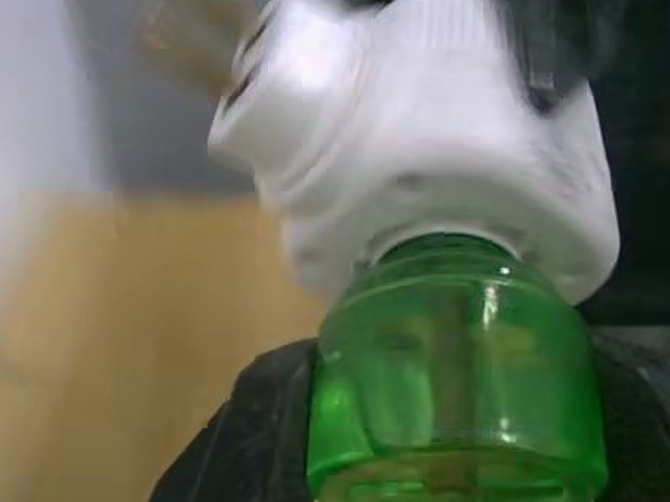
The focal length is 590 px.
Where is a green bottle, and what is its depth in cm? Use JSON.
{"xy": [458, 405], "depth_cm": 7.0}
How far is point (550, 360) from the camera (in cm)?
7.6
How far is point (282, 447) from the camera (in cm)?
6.8
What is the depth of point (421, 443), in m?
0.070
